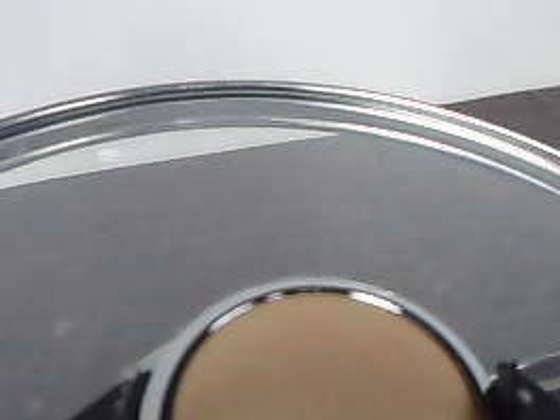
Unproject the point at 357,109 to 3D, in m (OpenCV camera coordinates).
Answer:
(0.017, -0.023, 0.216)

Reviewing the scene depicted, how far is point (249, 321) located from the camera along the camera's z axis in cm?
11.5

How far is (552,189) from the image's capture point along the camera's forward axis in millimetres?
208

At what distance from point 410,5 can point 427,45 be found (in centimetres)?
4.3

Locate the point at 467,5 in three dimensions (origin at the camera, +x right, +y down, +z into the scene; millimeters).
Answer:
(161, -176, 820)

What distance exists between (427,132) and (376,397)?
0.117 meters

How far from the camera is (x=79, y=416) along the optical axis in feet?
0.383

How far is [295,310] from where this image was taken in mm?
117

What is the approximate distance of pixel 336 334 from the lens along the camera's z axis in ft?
0.375

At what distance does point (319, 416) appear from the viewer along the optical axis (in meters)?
0.106

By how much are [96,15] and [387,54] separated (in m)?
0.247

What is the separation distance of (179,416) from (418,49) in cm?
75.9

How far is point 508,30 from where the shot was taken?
843 millimetres

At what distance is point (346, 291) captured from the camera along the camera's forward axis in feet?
0.395

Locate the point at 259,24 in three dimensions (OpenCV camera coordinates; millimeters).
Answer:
(-16, -154, 795)

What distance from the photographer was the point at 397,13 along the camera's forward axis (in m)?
0.813
